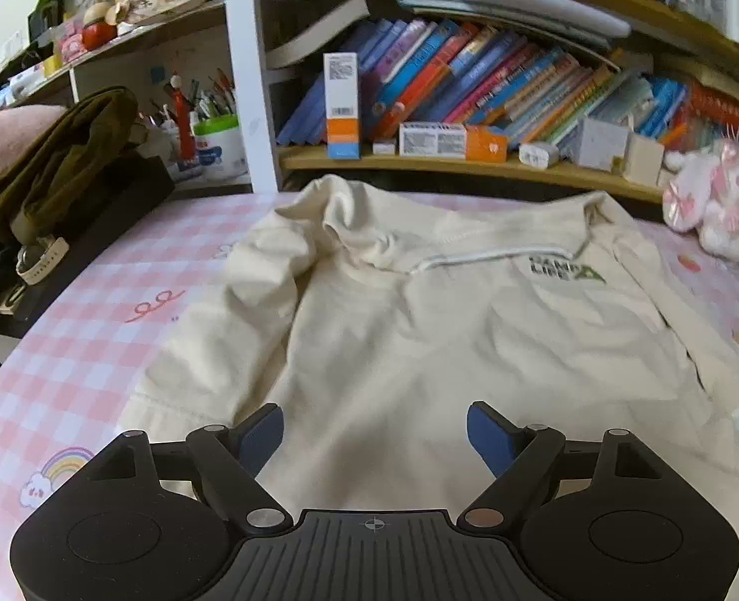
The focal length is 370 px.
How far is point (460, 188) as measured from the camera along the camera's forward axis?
0.485 meters

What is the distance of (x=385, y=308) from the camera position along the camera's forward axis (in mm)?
275

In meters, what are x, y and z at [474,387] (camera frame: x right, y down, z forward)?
(0.062, 0.052, 0.213)

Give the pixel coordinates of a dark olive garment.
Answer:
(56, 159)

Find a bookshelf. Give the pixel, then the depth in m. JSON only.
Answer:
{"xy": [475, 169], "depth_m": 0.449}

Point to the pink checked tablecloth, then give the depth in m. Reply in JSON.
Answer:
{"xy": [76, 354], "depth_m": 0.249}

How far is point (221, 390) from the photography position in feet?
0.584

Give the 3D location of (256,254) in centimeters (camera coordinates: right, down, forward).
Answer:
(-8.5, -3.5, 27.1)

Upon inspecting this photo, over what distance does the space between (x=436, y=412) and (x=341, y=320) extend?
3.88 inches

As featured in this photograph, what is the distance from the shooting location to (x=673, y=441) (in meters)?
0.161

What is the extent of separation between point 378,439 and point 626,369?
0.577 ft

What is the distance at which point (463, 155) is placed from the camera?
17.78 inches

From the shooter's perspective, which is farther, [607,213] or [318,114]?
[318,114]

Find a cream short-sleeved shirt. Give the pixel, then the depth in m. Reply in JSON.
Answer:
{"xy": [425, 334], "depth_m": 0.252}

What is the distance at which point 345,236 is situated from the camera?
11.80 inches

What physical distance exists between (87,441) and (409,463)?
0.689 ft

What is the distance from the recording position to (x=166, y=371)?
0.188m

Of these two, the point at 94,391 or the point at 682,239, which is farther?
the point at 682,239

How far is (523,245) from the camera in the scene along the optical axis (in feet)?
1.062

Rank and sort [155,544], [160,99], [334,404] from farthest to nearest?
[160,99] > [334,404] > [155,544]

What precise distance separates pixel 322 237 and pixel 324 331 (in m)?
0.094
